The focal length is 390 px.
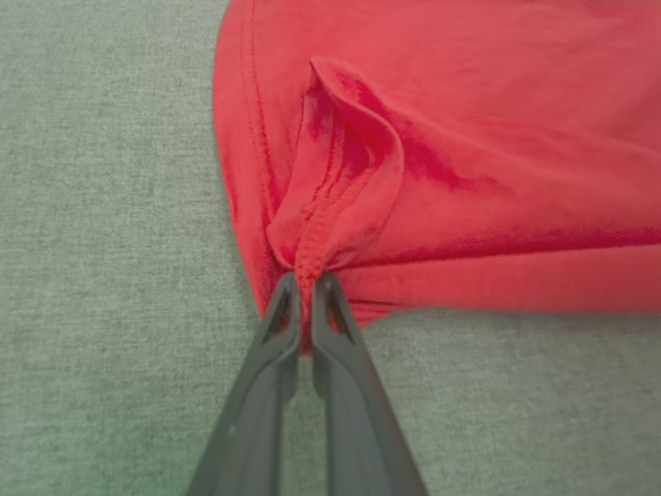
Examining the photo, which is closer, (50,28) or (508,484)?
(508,484)

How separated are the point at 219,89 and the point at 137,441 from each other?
0.431 feet

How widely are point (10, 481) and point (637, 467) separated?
6.71 inches

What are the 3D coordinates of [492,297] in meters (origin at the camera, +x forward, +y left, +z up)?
(0.131, -0.053, -0.016)

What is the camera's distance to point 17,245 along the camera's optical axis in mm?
111

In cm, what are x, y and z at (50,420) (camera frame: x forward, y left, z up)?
(9.0, 7.2, -4.4)

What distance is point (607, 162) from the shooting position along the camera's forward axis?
0.168 meters

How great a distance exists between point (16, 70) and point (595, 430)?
0.813ft

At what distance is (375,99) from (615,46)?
0.173 meters

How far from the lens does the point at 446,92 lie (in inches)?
7.13

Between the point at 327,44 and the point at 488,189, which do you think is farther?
the point at 327,44

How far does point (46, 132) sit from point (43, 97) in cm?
2.0

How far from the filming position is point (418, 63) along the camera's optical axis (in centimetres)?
19.2

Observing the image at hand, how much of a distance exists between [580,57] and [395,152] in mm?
147

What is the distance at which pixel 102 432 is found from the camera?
0.299 feet

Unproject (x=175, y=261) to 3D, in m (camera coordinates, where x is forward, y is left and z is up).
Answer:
(0.117, 0.048, -0.004)

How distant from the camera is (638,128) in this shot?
0.625ft

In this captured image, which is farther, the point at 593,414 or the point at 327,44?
the point at 327,44

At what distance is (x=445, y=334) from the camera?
0.394 feet

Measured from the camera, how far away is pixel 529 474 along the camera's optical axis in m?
0.106

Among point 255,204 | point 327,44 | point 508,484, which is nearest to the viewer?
point 508,484

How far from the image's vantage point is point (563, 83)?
200 millimetres

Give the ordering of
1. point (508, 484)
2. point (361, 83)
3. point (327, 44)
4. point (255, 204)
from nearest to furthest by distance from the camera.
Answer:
1. point (508, 484)
2. point (255, 204)
3. point (361, 83)
4. point (327, 44)
